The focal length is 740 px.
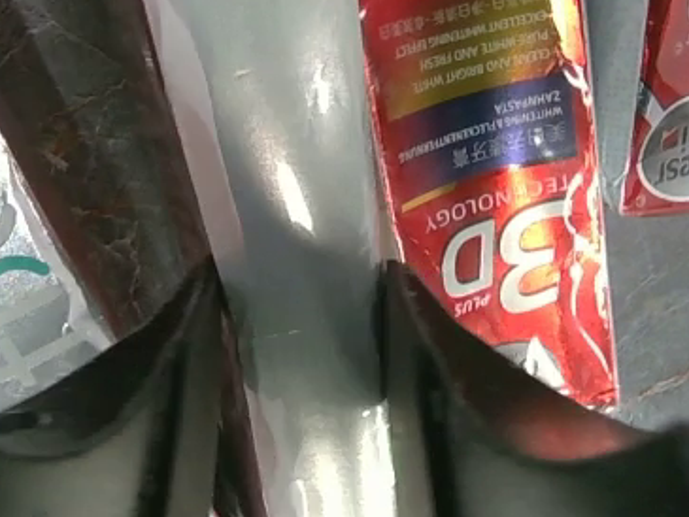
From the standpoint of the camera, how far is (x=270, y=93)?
0.12 metres

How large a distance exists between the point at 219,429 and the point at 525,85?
0.10m

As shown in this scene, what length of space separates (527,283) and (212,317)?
0.303ft

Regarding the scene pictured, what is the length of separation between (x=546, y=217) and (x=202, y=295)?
9.3cm

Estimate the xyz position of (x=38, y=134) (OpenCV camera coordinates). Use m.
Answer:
(-0.072, -0.029, 0.168)

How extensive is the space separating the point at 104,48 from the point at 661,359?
20.7cm

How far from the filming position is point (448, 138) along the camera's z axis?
0.542 feet

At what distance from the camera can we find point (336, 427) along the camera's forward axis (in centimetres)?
14.8

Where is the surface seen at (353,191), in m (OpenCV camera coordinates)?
(0.002, -0.012, 0.133)

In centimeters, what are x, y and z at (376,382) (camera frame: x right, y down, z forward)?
(0.6, 2.4, 14.7)

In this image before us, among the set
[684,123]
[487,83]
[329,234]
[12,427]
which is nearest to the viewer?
[12,427]

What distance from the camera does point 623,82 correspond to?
0.569 ft

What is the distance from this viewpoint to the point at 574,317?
193 mm

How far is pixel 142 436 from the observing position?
0.08m

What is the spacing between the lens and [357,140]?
0.428ft

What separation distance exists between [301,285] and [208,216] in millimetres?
22

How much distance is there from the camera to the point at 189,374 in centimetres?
10.2

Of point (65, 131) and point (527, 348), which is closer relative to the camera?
point (65, 131)

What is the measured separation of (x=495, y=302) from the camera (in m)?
0.18

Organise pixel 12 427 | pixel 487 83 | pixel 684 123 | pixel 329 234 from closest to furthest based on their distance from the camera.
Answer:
pixel 12 427
pixel 329 234
pixel 487 83
pixel 684 123

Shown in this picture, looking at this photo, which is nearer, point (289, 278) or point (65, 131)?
point (289, 278)

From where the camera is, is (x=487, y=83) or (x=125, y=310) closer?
(x=487, y=83)

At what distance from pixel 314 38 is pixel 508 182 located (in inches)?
2.75
